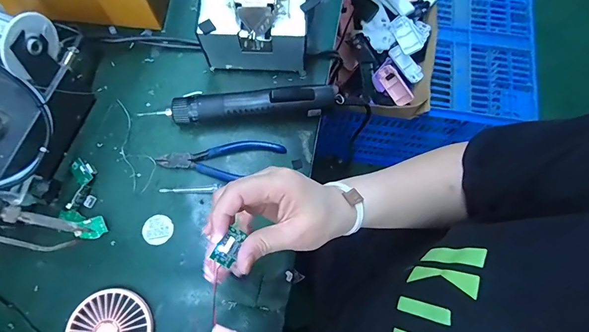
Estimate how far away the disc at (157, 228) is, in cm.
41.7
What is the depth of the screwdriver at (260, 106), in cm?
44.1
